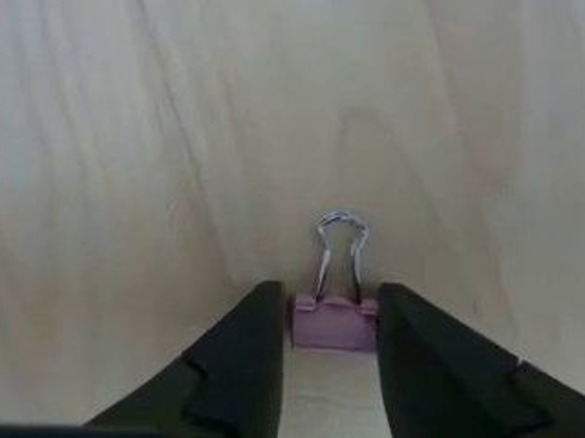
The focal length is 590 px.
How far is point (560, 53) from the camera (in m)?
0.097
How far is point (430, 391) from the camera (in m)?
0.076
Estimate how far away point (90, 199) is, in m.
0.101
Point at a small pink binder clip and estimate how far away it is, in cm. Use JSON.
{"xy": [333, 322], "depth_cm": 10.4}
